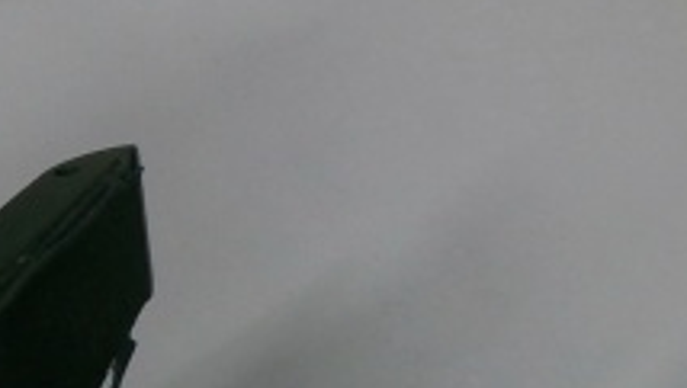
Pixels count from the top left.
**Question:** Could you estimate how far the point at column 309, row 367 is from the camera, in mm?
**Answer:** Approximately 138 millimeters

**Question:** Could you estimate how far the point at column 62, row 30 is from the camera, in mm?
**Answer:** Approximately 182 millimeters

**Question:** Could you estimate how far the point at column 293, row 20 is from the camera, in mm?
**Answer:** Approximately 189 millimeters

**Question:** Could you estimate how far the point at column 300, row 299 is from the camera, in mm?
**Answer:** Approximately 145 millimeters

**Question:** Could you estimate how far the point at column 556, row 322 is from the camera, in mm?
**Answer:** Approximately 145 millimeters

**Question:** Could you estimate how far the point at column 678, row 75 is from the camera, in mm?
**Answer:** Approximately 186 millimeters

